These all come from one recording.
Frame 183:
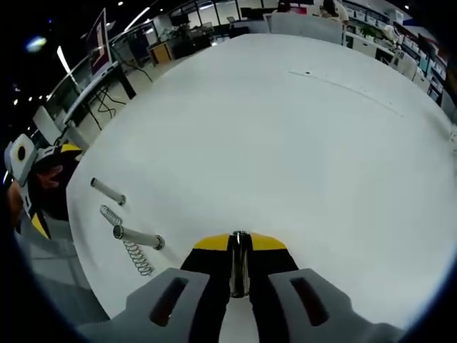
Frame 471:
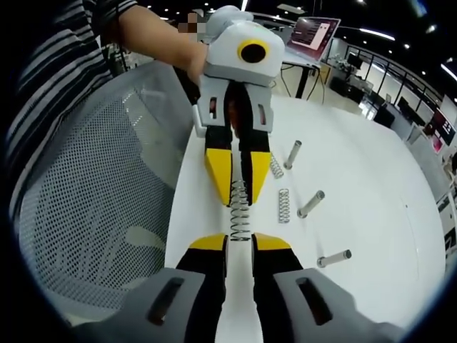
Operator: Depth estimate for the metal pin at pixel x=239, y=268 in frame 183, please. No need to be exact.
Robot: Roughly 86 millimetres from the viewpoint.
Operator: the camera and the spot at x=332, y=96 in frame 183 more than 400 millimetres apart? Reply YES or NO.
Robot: NO
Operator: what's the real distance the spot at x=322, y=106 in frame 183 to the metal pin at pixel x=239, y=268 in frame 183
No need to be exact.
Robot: Just about 242 millimetres.
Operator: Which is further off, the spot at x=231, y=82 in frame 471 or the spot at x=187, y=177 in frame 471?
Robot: Farther: the spot at x=187, y=177 in frame 471
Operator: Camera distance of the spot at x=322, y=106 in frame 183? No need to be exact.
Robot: The spot at x=322, y=106 in frame 183 sits about 197 millimetres away.
